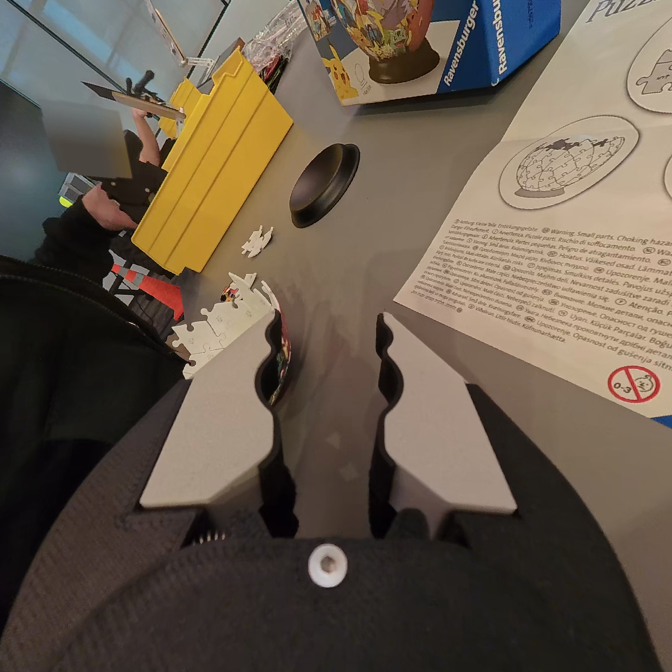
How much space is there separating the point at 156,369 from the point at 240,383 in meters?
0.298

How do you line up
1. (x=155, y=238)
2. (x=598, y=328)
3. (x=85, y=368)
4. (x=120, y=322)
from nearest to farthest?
(x=598, y=328)
(x=85, y=368)
(x=120, y=322)
(x=155, y=238)

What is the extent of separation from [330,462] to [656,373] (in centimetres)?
13.8

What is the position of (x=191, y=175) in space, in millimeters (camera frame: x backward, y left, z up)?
(-437, 200, 217)

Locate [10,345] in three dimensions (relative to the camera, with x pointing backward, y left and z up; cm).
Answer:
(-24.4, 25.9, -0.9)

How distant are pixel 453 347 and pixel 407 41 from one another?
0.204 metres

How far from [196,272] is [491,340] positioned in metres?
0.501

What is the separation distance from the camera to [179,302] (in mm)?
2830

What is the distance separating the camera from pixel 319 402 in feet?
0.652

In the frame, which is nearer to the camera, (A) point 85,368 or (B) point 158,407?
(B) point 158,407

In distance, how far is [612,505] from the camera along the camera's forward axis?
9.5 centimetres

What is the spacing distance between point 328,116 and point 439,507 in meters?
0.440

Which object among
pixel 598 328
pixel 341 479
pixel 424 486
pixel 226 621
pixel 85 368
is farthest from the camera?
pixel 85 368

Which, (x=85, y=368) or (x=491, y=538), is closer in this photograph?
(x=491, y=538)

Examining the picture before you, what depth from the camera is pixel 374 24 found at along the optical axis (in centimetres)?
22.6

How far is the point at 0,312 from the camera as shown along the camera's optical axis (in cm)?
25.1

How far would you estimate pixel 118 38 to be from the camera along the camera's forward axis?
3.673 metres

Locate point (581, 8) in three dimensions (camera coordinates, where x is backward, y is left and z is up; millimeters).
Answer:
(-184, -132, 177)

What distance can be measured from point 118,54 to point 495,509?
18.173 ft

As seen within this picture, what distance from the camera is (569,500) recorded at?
0.064 meters

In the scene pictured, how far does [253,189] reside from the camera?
48.9cm

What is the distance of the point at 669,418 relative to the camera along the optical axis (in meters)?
0.095

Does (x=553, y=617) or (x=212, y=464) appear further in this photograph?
(x=212, y=464)
